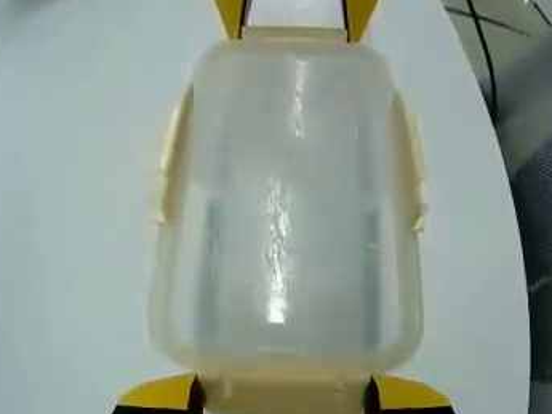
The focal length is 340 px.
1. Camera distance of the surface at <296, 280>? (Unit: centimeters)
Approximately 18.1 cm.
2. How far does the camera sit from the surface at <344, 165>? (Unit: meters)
0.204 m from the camera.
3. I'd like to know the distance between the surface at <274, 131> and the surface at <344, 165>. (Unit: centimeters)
~4.8 cm
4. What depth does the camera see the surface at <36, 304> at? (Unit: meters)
0.205 m.
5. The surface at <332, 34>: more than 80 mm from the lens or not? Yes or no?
Yes.
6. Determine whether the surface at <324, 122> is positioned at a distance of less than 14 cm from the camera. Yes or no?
No.
